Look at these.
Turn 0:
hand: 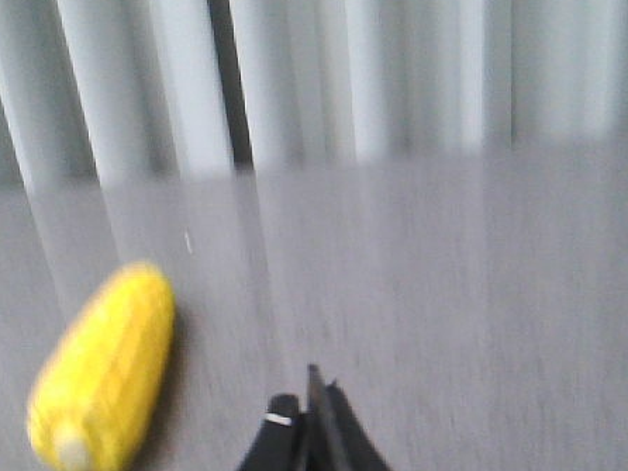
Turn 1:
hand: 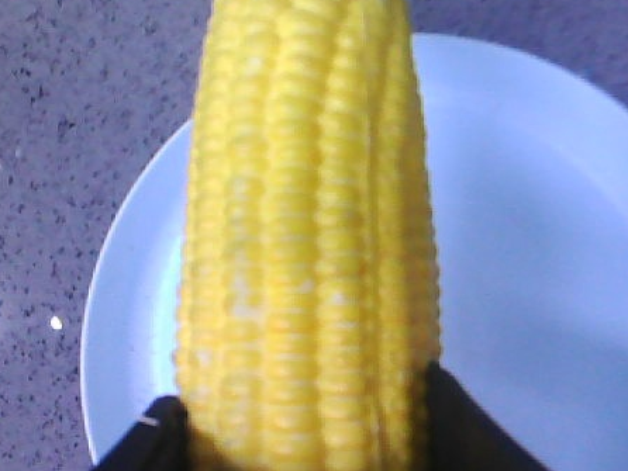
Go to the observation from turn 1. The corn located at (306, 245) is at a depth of 10.5cm.
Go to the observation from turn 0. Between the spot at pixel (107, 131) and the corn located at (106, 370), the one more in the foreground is the corn located at (106, 370).
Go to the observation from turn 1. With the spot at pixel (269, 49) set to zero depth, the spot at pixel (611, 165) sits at 7.5cm.
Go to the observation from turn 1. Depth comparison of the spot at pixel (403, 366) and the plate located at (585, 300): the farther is the plate located at (585, 300).
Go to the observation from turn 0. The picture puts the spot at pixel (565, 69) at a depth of 73.0cm.
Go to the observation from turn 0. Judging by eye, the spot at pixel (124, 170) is 78.3cm from the camera.
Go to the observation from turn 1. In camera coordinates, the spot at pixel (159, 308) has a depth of 22.5cm.
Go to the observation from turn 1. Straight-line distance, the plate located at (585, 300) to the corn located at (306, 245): 11.8cm.
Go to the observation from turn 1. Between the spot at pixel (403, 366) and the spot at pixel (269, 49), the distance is 5.5cm.
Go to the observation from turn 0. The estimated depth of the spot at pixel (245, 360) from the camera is 39.9cm.
